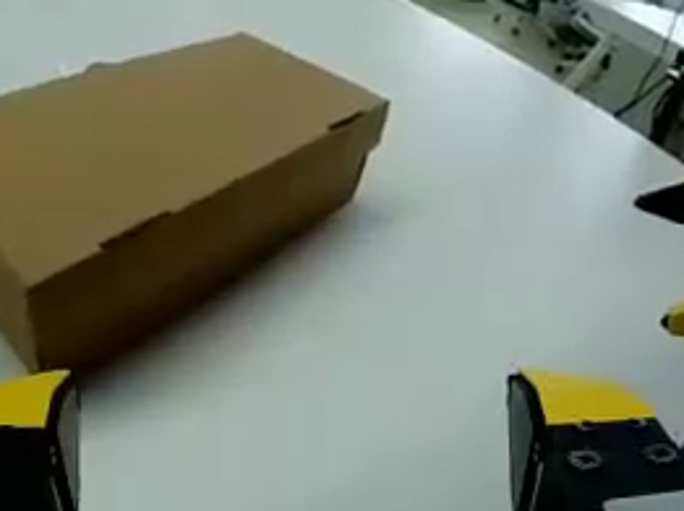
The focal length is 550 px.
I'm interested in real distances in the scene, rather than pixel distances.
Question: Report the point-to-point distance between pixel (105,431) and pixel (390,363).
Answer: About 16.8cm apart.

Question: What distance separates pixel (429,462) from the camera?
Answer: Roughly 28.6cm from the viewpoint.

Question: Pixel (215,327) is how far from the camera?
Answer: Depth: 32.1cm.

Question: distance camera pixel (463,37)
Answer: Looks like 91.4cm.

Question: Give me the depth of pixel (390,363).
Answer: Roughly 33.4cm from the viewpoint.

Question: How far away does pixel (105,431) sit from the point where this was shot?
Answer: The depth is 25.0cm.

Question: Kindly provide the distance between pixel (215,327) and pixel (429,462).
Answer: About 14.5cm apart.

